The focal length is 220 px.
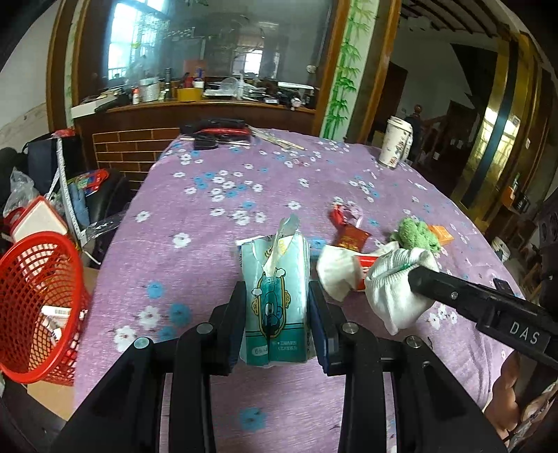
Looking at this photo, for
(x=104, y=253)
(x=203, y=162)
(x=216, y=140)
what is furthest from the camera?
(x=104, y=253)

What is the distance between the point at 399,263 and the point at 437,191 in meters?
0.676

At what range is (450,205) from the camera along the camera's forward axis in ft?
1.758

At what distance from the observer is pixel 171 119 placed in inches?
27.75

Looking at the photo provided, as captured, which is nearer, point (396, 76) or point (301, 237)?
point (301, 237)

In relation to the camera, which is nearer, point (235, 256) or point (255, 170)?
point (235, 256)

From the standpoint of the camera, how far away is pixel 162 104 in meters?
0.654

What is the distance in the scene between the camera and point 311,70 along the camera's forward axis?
79.5 cm

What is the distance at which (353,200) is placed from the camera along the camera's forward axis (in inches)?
16.77

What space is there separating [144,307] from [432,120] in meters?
3.420

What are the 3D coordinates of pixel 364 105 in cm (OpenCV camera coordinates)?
(42.8, -62.4, 86.2)

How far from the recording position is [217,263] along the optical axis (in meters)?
0.245

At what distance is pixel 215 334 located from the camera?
0.075 meters

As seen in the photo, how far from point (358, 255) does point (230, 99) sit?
822mm

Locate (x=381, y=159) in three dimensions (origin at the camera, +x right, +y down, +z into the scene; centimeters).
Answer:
(37.3, -26.1, 67.5)

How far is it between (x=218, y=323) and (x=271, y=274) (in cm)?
4.2

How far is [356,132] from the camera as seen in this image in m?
0.961

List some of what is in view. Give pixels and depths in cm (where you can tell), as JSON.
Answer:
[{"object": "red plastic mesh basket", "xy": [38, 300]}, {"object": "teal soft-plastic tissue pack", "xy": [276, 289], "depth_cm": 11.2}]
